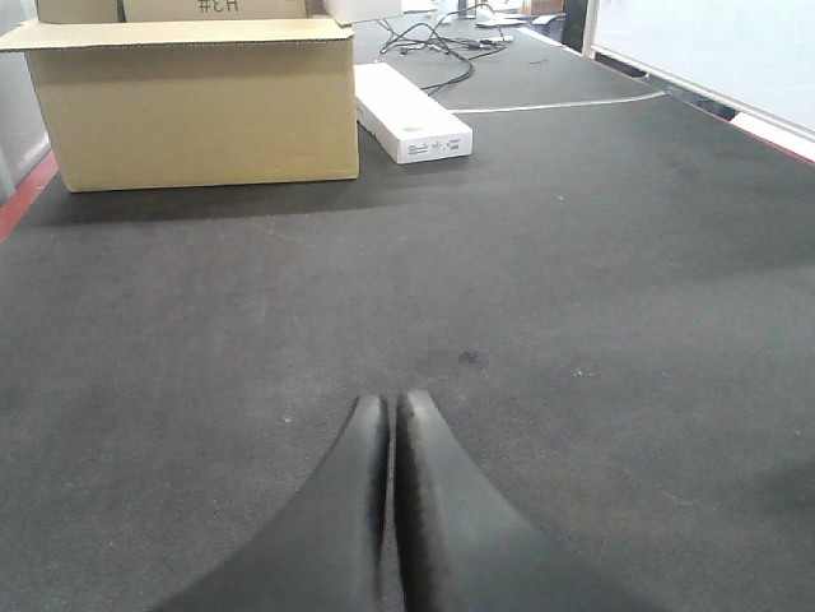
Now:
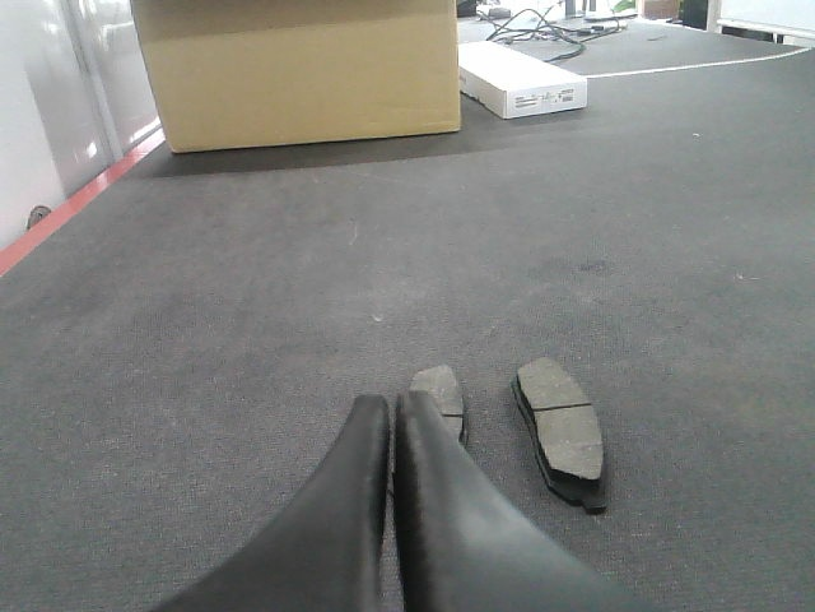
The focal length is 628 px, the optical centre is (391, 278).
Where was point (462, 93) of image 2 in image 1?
[360, 127]
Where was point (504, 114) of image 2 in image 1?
[399, 159]
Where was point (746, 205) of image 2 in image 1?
[592, 289]
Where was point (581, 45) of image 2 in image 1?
[470, 64]
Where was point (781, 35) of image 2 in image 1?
[642, 71]
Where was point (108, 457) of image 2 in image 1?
[57, 582]
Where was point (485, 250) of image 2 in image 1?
[380, 336]
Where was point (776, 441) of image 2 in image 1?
[589, 543]
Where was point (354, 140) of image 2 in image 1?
[257, 183]
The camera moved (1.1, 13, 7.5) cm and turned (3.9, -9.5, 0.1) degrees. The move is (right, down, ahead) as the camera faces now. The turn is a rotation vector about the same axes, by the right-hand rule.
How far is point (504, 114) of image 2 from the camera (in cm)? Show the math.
Match in image 1: (399, 159)
Lens distortion: small
Without the rotation = (399, 159) rotated by (-3.9, 9.5, -0.1) degrees = (504, 201)
Parallax in y = 201 - 114 = 87 px
Pixels from centre = 201 - 278 = -77 px
Depth = (focal length · move down - pixels from centre · move ahead) / parallax = (628 · 13 - (-77) · 7.5) / 87 = (8164 - (-577.5)) / 87 = 8741.5 / 87 = 100.5 cm
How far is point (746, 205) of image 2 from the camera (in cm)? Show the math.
Match in image 1: (592, 289)
Lens distortion: small
Without the rotation = (592, 289) rotated by (-3.9, 9.5, -0.1) degrees = (716, 334)
Parallax in y = 334 - 205 = 129 px
Pixels from centre = 334 - 278 = 56 px
Depth = (focal length · move down - pixels from centre · move ahead) / parallax = (628 · 13 - 56 · 7.5) / 129 = (8164 - 420) / 129 = 7744 / 129 = 60.0 cm
